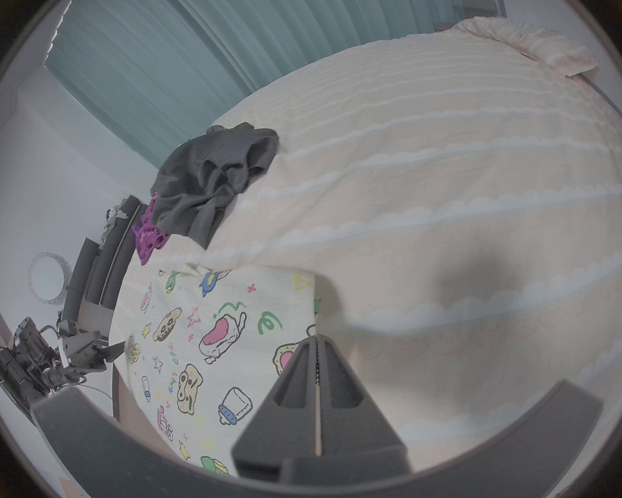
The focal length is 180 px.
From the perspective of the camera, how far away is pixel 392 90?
23.0 centimetres

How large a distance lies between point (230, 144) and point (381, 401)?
0.361 metres

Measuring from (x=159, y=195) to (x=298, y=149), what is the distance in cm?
23.6

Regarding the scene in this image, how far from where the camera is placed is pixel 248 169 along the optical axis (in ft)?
0.807

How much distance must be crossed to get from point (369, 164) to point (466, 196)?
101mm

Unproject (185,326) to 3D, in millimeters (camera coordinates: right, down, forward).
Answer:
(-124, 77, 145)

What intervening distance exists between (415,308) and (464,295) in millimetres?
35

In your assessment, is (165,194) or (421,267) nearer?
(421,267)

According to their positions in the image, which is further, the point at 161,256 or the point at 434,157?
the point at 161,256

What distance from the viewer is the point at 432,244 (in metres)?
0.116

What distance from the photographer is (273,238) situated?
190mm

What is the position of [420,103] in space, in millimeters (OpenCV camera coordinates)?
(159, -210, 186)

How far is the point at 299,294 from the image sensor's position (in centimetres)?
11.5

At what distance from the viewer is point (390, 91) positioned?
9.09 inches

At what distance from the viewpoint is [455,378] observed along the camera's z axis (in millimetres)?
75

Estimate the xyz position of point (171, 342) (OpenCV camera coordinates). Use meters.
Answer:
(-0.145, 0.097, 0.142)

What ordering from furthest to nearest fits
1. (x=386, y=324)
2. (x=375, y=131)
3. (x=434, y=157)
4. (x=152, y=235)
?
(x=152, y=235)
(x=375, y=131)
(x=434, y=157)
(x=386, y=324)

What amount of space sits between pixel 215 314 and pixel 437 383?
0.568 ft

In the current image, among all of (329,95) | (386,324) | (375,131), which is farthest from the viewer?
(329,95)

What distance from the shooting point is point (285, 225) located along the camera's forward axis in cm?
18.9

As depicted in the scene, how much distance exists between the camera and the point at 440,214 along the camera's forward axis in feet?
0.398

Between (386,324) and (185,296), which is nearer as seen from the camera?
(386,324)

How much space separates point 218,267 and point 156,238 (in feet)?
0.986
